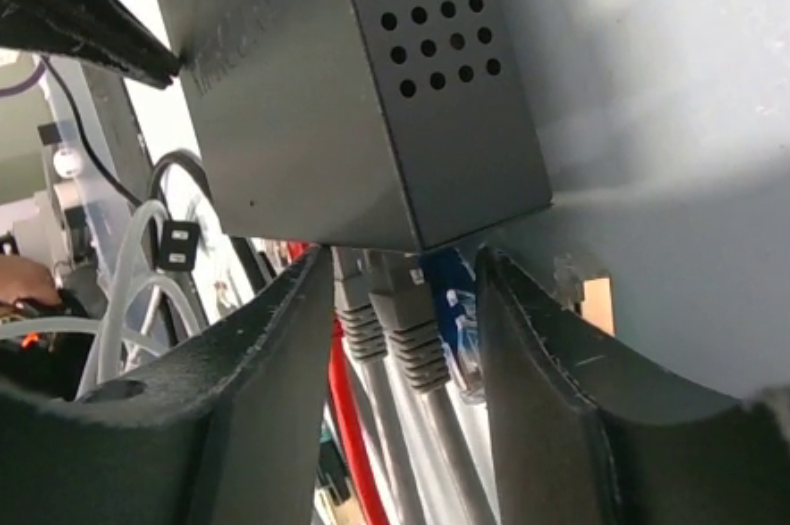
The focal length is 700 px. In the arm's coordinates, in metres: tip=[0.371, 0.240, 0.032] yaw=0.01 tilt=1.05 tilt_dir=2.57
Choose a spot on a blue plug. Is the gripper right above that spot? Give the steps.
Blue plug: at (454, 306)
Where the gripper would land: (404, 261)
Offset right in the image ~ 0.010 m
Offset up in the image ~ -0.008 m
Image right, in the arm's axes = (cos(yaw), sin(yaw)) = (cos(0.01), sin(0.01)) = (1.000, 0.010)
Image up, in the arm's axes = (-sin(yaw), cos(yaw)) = (-0.010, 1.000)
Move = offset right * image right + offset up * image up = 0.010 * (1.000, 0.010) + (-0.008) * (-0.010, 1.000) = (0.010, -0.008) m
Target = tip + move = (0.371, 0.240) + (0.010, -0.008) = (0.381, 0.232) m
Distance to move = sqrt(0.010**2 + (-0.008)**2) = 0.013 m
Lined up (within 0.02 m)? 0.013 < 0.02, so yes
